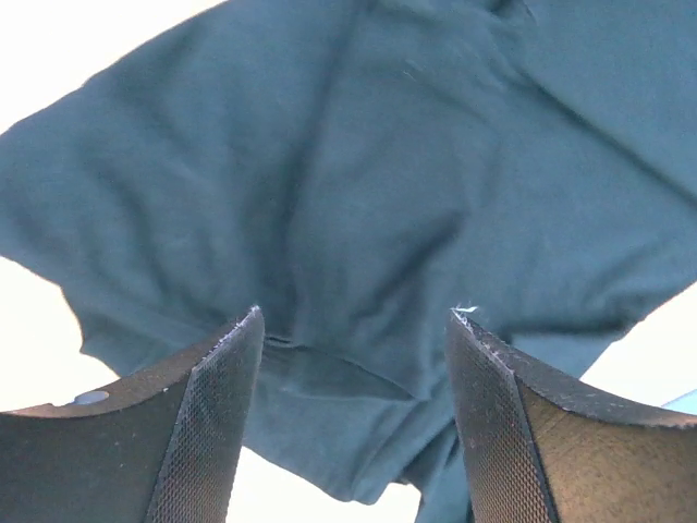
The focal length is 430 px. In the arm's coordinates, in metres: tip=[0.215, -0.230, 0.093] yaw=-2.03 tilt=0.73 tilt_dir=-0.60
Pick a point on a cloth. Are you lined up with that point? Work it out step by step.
Cloth: pixel (359, 168)
Spot straight below the gripper: (333, 281)
Error right in the picture ≈ 0.013 m
Error up in the picture ≈ 0.060 m
Picture right, in the arm's axes = (cos(yaw), sin(yaw)) = (cos(-2.03), sin(-2.03)) = (-0.443, -0.896)
Picture up, in the arm's axes = (-sin(yaw), cos(yaw)) = (0.896, -0.443)
Move = error right × picture right + error up × picture up = 0.013 × (-0.443, -0.896) + 0.060 × (0.896, -0.443) = (0.048, -0.038) m
New position = tip + move = (0.215, -0.230) + (0.048, -0.038) = (0.263, -0.268) m
Length of the move = √(0.048² + (-0.038)²) = 0.061 m
Lined up (within 0.02 m)? 0.061 ≥ 0.02, so no
